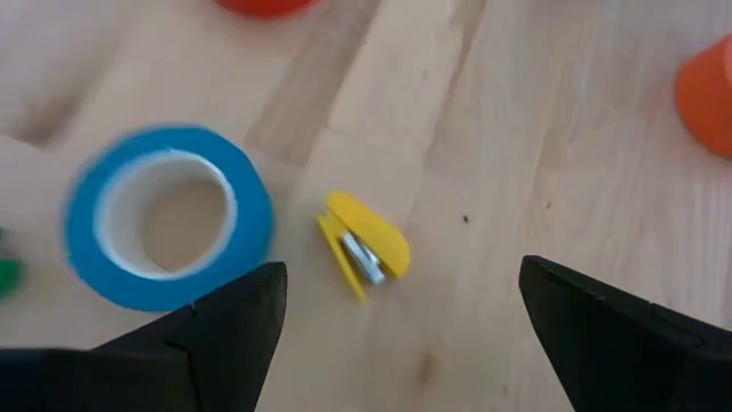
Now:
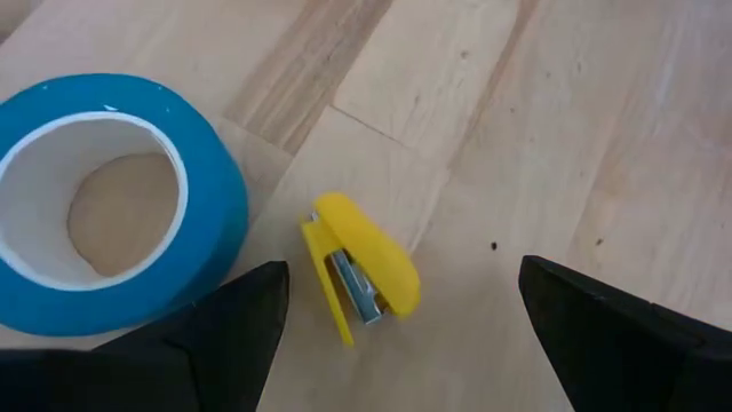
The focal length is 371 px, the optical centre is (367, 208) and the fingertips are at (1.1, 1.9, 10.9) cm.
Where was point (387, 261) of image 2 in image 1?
[385, 239]
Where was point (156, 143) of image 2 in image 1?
[209, 172]
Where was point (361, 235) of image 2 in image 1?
[364, 221]
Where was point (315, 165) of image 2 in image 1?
[321, 173]
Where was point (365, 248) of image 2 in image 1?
[367, 231]
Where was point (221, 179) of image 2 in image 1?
[257, 191]
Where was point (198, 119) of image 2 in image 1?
[237, 152]
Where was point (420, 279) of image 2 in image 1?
[411, 248]
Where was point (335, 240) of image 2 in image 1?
[344, 227]
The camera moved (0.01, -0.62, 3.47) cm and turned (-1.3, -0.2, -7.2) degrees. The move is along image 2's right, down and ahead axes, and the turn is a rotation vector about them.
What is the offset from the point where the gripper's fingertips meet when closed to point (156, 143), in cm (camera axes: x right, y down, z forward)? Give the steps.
Same point in image 1: (209, 172)
Lens distortion: small
Without the rotation = (209, 172) rotated by (1.3, 0.2, 7.2) degrees = (216, 144)
Disparity in x = 216 − 156 = 60 px
Pixels from centre = 216 − 367 = -151 px
Depth = (focal length × move right − pixels from centre × move ahead) / disparity = (371 × 0.01 − (-151) × 3.47) / 60 = (3.71 − (-523.97)) / 60 = 527.68 / 60 = 8.8 cm
Right of the camera = (x − centre x) × depth / focal length = (156 − 367) × 8.8 / 371 = -5.0 cm
Down from the camera = (y − centre y) × depth / focal length = (143 − 208) × 8.8 / 371 = -1.5 cm
From the fingertips = (right, down, depth) − fingertips = (-5.0, -1.5, 8.8) − (1.1, 1.9, 10.9) = (-6.1, -3.4, -2.1) cm
Between the fingers? no
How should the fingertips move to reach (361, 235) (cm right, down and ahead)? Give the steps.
Same point in image 1: (364, 221)
Lens distortion: small
Without the rotation = (364, 221) rotated by (1.3, 0.2, 7.2) degrees = (364, 212)
Disparity in y = 212 − 235 = -23 px
Pixels from centre = 212 − 208 = 4 px
Depth = (focal length × move down − pixels from centre × move ahead) / disparity = (371 × (-0.62) − 4 × 3.47) / (-23) = (-230.02 − 13.88) / (-23) = -243.9 / (-23) = 10.6 cm
Right of the camera = (x − centre x) × depth / focal length = (361 − 367) × 10.6 / 371 = -0.2 cm
Down from the camera = (y − centre y) × depth / focal length = (235 − 208) × 10.6 / 371 = 0.8 cm
From the fingertips = (right, down, depth) − fingertips = (-0.2, 0.8, 10.6) − (1.1, 1.9, 10.9) = (-1.3, -1.1, -0.3) cm
Between the fingers? maybe
